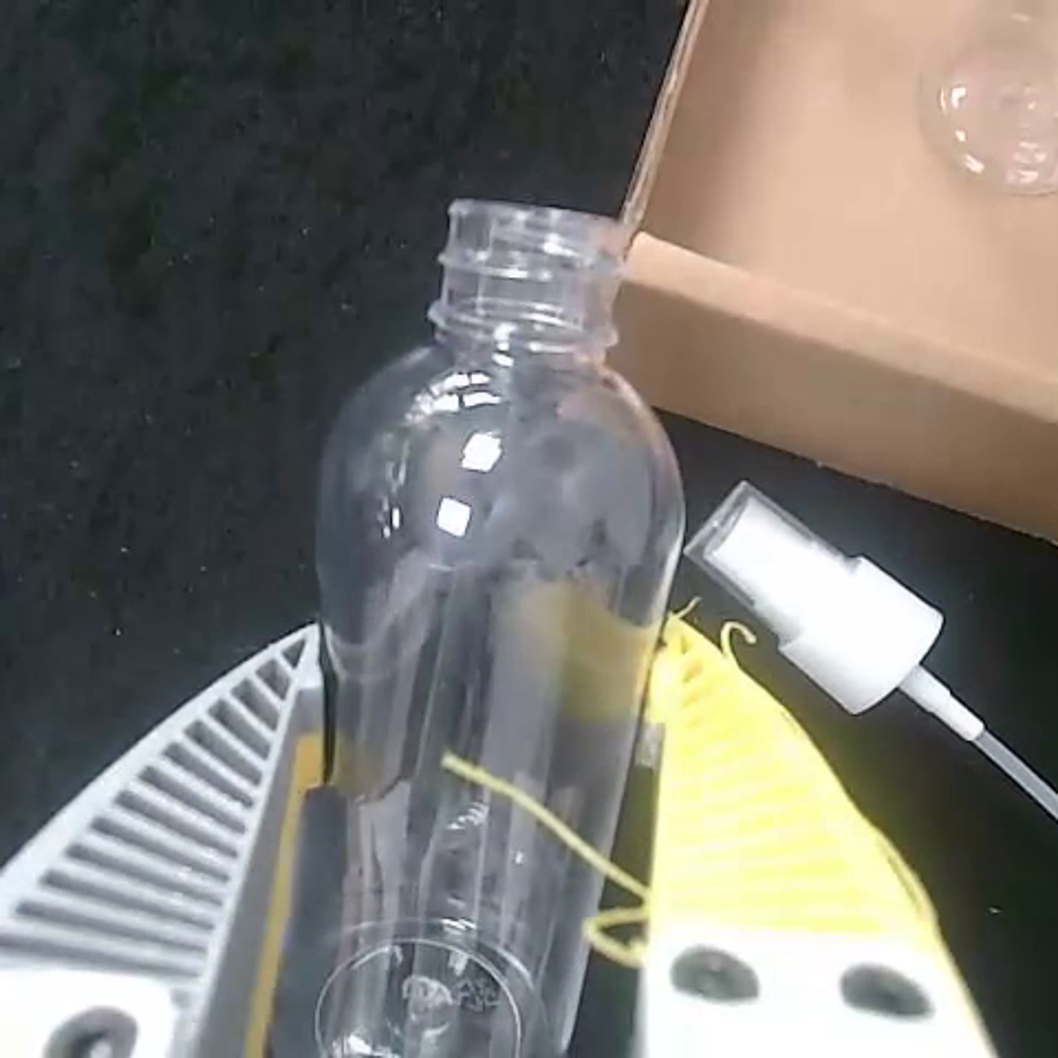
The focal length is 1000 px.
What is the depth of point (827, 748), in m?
0.184
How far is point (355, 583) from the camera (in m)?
0.112
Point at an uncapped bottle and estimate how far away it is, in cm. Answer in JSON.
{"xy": [503, 439], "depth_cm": 10.4}
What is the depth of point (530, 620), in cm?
10.5
